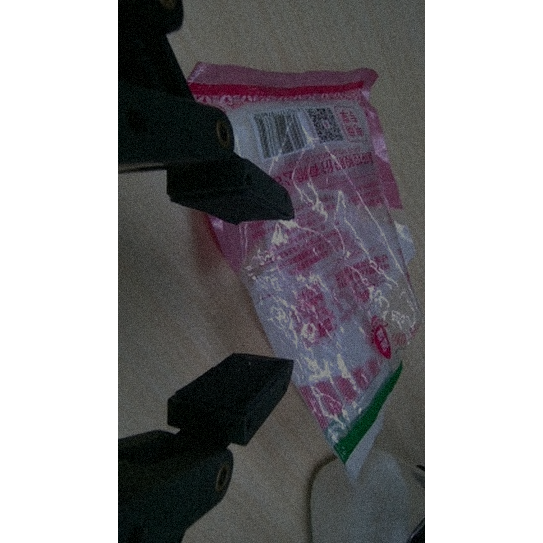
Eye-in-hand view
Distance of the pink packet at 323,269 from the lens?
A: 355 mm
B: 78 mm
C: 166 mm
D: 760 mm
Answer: C: 166 mm
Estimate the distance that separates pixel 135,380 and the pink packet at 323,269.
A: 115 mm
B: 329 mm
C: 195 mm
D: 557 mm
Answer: A: 115 mm
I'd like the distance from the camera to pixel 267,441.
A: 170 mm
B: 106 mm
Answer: A: 170 mm
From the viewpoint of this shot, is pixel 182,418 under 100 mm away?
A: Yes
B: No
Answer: A: Yes
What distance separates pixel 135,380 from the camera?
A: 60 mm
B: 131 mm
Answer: B: 131 mm
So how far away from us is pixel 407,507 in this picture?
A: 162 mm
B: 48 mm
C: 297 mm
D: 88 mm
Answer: A: 162 mm
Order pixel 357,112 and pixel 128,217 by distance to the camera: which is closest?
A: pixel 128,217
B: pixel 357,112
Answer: A: pixel 128,217
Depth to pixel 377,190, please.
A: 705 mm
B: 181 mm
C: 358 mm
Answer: B: 181 mm
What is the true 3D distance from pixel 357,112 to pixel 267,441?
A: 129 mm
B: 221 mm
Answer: B: 221 mm
